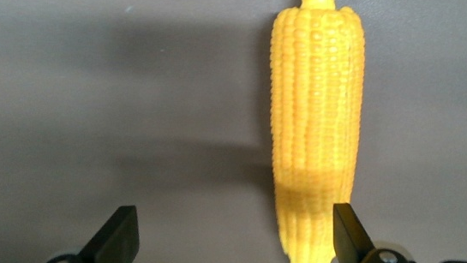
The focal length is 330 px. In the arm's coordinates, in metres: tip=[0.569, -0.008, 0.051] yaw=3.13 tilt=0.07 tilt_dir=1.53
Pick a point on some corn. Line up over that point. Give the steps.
Corn: pixel (318, 129)
Spot straight below the gripper: (241, 164)
Offset right in the picture: about 0.042 m
Offset up in the picture: about 0.038 m
Picture right, in the arm's axes = (cos(yaw), sin(yaw)) = (cos(3.13), sin(3.13)) = (-1.000, 0.012)
Picture up, in the arm's axes = (-sin(yaw), cos(yaw)) = (-0.012, -1.000)
Move = offset right * picture right + offset up * picture up = 0.042 * (-1.000, 0.012) + 0.038 * (-0.012, -1.000) = (-0.042, -0.037) m
New position = tip + move = (0.569, -0.008) + (-0.042, -0.037) = (0.527, -0.045) m
Distance to move = sqrt((-0.042)^2 + (-0.037)^2) = 0.056 m
Lined up already (within 0.02 m)? 0.056 >= 0.02, so no
